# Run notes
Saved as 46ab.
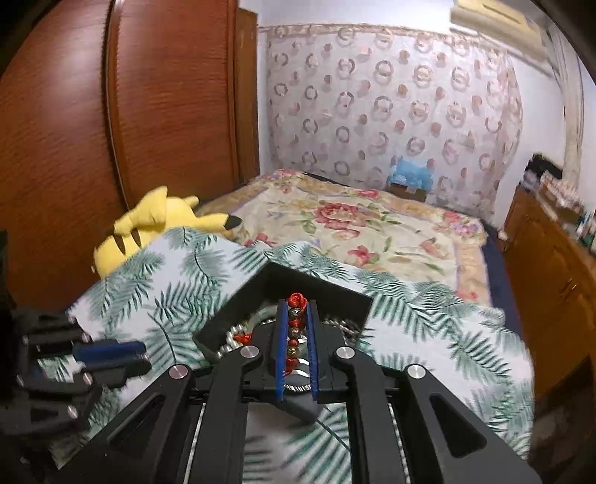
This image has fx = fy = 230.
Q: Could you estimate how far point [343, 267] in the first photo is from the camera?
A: The camera's distance to point [343, 267] in the first photo comes out to 75 cm.
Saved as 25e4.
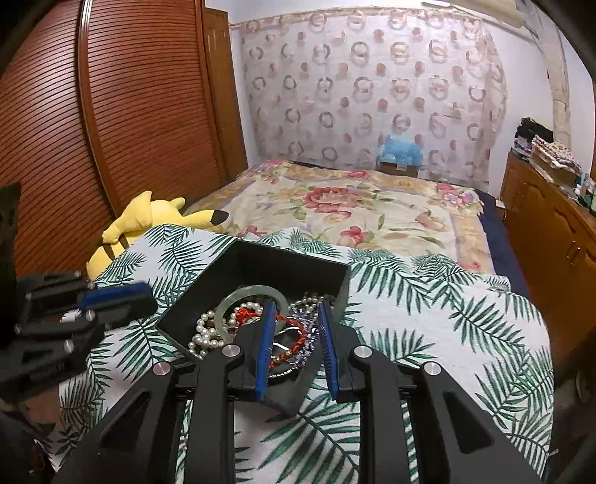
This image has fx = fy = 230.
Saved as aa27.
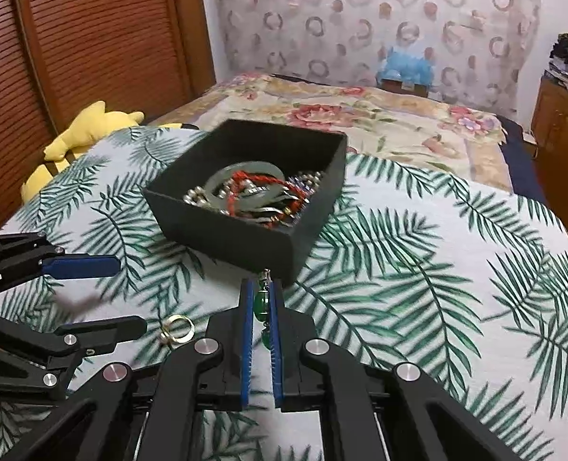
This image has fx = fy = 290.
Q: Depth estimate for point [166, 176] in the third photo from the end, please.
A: Seen from the camera, point [166, 176] in the third photo from the end lies at a depth of 90 cm.
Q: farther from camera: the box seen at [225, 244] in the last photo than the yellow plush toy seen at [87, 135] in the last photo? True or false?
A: false
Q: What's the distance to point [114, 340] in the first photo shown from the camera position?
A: The z-distance from the camera to point [114, 340] in the first photo shown is 12 cm.
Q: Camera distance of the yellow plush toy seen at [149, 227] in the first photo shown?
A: The estimated depth of the yellow plush toy seen at [149, 227] in the first photo shown from the camera is 61 cm.
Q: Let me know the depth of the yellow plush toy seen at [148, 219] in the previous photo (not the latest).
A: The camera is separated from the yellow plush toy seen at [148, 219] in the previous photo (not the latest) by 59 cm.
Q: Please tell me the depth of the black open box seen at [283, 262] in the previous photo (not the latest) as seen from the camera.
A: The black open box seen at [283, 262] in the previous photo (not the latest) appears at a camera distance of 23 cm.
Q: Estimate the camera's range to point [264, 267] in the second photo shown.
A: Point [264, 267] in the second photo shown sits 24 cm from the camera.
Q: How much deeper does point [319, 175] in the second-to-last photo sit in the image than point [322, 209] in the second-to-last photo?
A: The distance from the camera to point [319, 175] in the second-to-last photo minus the distance to point [322, 209] in the second-to-last photo comes out to 30 cm.
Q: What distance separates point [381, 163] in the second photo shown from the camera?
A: From where the picture was taken, point [381, 163] in the second photo shown is about 165 cm away.
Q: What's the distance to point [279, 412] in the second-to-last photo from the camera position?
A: The distance between the lens and point [279, 412] in the second-to-last photo is 15 cm.
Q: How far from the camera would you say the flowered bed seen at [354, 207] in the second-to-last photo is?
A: The camera is separated from the flowered bed seen at [354, 207] in the second-to-last photo by 96 cm.
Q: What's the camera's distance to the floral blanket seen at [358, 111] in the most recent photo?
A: Measured from the camera, the floral blanket seen at [358, 111] in the most recent photo is 109 cm away.
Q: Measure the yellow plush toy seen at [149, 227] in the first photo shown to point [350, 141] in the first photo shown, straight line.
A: The yellow plush toy seen at [149, 227] in the first photo shown and point [350, 141] in the first photo shown are 174 cm apart.
